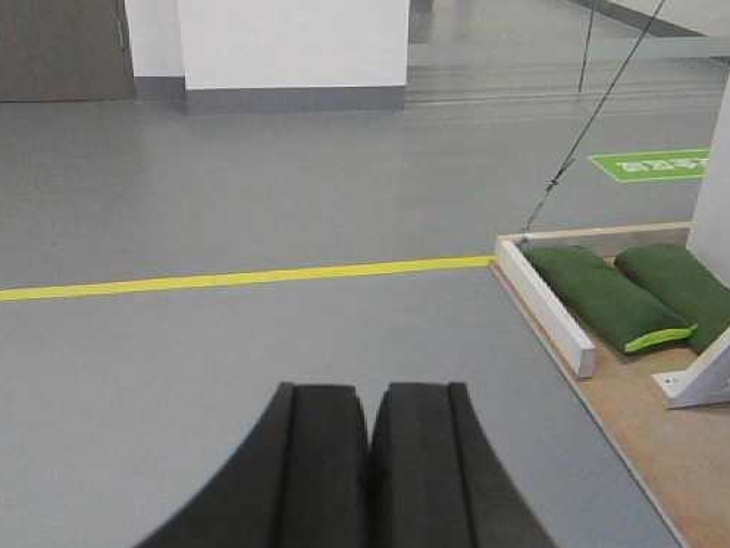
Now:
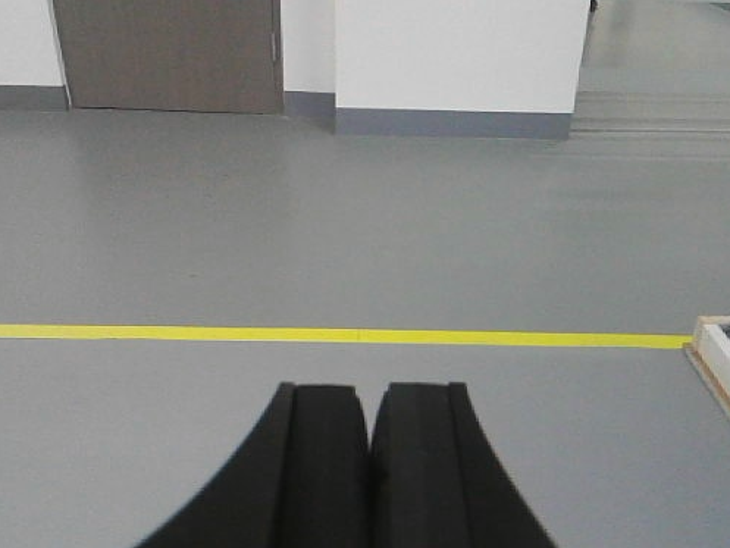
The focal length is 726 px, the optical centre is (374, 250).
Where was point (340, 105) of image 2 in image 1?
[190, 87]
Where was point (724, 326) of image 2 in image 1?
[516, 241]
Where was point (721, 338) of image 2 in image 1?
[514, 251]
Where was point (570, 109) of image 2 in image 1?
[403, 82]
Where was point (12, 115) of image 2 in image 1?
out of view
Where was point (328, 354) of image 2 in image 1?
[186, 297]
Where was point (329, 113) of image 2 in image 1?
[181, 95]
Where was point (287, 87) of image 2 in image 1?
[137, 73]
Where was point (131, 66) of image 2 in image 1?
out of view
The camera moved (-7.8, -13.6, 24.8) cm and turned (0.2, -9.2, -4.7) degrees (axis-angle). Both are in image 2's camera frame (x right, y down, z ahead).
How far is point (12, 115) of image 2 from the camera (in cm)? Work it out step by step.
Same point in image 1: out of view, so can't triangulate
Depth ≈ 304.7 cm
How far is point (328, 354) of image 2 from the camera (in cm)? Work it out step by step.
Same point in image 1: (186, 297)
Lens distortion: small
With the camera's turn undone = (186, 297) rotated by (-0.2, 9.2, 4.7) degrees = (303, 288)
Shift in y = 288 - 354 = -66 px
Pixels from centre = 288 - 250 = 38 px
Depth = (focal length * move down - pixels from centre * move ahead) / shift = (726 * (-13.6) - 38 * 24.8) / (-66) = (-9873.6 - 942.4) / (-66) = -10816 / (-66) = 163.9 cm
